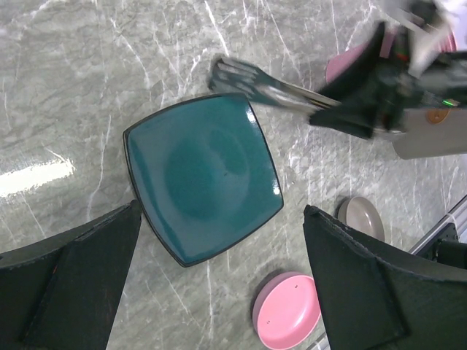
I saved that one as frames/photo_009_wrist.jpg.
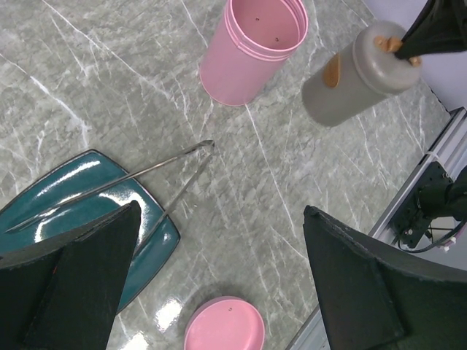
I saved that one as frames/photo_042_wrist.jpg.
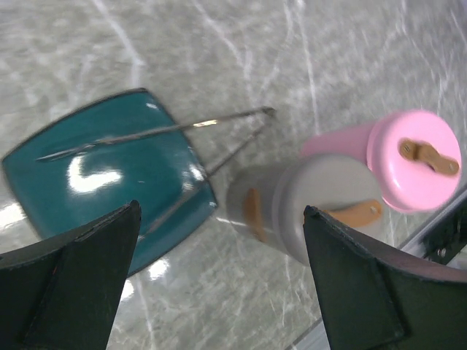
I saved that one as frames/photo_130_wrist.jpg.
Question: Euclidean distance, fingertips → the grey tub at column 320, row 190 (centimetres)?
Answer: approx. 11.9 cm

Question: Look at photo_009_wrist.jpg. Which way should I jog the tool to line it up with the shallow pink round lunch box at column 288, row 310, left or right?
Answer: right

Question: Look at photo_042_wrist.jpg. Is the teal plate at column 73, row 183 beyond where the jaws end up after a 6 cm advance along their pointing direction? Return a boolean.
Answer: true

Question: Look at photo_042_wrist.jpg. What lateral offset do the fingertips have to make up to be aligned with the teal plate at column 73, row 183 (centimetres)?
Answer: left: 19.5 cm

